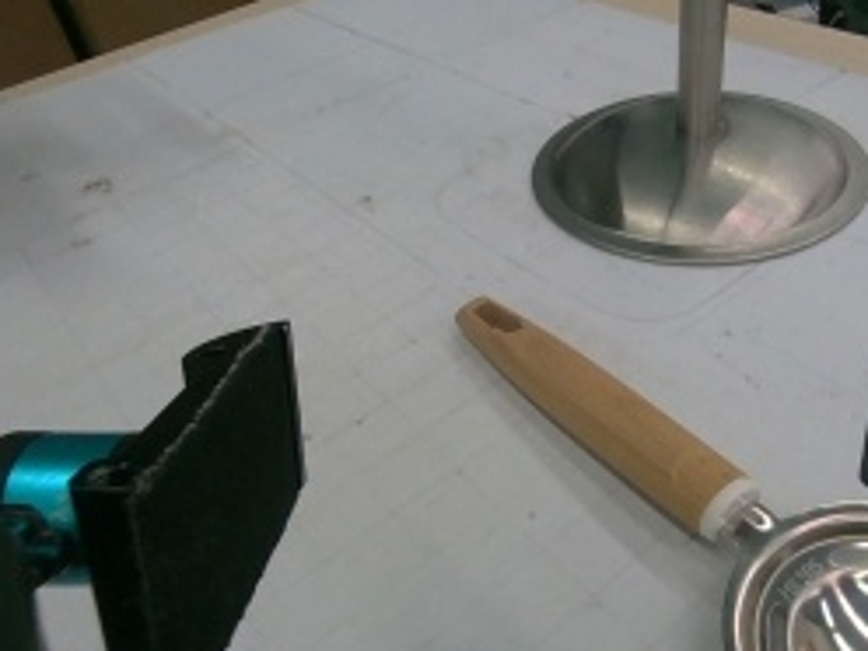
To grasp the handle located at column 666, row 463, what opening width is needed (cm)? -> 2cm
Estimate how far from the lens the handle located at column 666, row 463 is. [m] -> 0.20m
